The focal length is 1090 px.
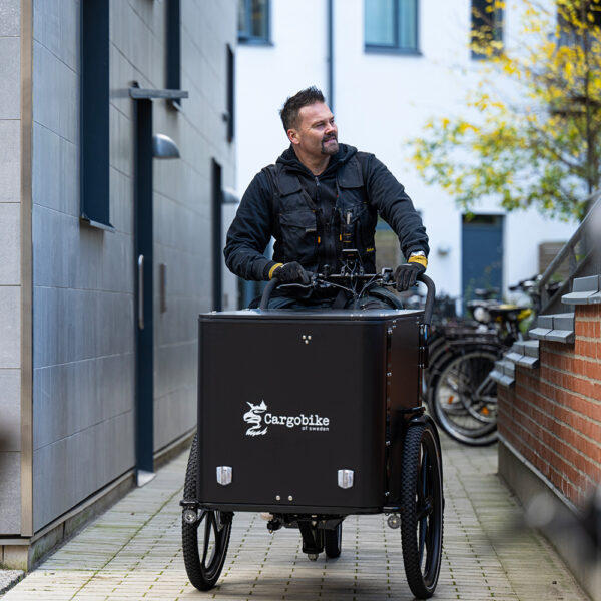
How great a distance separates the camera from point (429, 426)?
413 cm

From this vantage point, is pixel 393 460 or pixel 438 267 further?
pixel 438 267

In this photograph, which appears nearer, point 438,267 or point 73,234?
point 73,234

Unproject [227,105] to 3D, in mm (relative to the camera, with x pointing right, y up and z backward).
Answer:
(-938, 2516, -14039)

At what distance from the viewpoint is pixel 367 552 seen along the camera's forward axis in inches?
205

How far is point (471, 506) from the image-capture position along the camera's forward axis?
21.4 ft

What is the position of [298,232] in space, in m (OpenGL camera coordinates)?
(-0.01, 0.27, -4.40)

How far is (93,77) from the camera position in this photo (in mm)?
6148

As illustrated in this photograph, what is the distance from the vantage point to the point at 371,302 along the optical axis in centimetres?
424

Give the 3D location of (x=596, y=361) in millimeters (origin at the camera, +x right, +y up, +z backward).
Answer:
(1133, -232, -4160)

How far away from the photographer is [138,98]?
7594 millimetres

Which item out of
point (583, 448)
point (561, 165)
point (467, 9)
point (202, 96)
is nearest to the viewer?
point (583, 448)

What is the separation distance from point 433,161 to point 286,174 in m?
13.5

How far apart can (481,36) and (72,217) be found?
1097cm

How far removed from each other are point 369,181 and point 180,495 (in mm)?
3316

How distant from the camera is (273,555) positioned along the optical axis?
5.11 m

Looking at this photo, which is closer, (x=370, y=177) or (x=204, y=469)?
(x=204, y=469)

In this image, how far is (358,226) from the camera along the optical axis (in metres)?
4.42

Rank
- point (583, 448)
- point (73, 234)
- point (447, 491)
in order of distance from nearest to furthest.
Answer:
point (583, 448) < point (73, 234) < point (447, 491)

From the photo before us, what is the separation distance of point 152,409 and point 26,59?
369 centimetres

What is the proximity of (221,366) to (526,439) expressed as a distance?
3031 mm

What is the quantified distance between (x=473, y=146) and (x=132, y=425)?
383 inches

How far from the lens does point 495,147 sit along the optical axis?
15477mm
